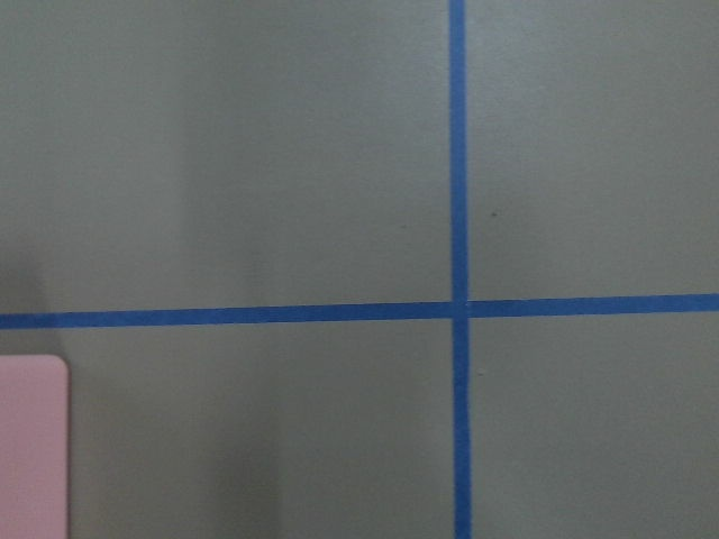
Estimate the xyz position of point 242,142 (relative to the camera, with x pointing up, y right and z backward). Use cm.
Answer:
(7.8, -7.3, -32.2)

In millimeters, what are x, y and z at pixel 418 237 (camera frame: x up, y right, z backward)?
(18, 35, -310)

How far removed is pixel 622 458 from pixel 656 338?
71 millimetres

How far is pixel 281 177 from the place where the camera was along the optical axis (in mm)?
319

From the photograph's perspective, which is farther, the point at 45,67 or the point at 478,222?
the point at 45,67

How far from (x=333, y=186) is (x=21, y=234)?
0.660 ft

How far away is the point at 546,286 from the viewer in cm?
30.2

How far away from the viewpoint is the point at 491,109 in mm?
311

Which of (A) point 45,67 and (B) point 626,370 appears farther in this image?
(A) point 45,67

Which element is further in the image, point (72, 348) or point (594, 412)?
point (72, 348)

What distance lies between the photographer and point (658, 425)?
0.292 m

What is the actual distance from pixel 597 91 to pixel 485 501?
24.9 cm

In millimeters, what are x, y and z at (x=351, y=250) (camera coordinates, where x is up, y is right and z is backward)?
(10, -5, -312)

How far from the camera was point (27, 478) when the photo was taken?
30.9 cm

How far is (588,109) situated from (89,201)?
311 millimetres

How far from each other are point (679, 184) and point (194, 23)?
311 mm

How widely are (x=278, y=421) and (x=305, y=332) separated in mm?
55

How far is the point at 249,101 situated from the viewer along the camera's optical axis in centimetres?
32.3

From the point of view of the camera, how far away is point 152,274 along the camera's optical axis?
12.63 inches

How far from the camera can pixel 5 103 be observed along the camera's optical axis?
336 millimetres

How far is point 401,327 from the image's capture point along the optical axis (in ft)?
1.007
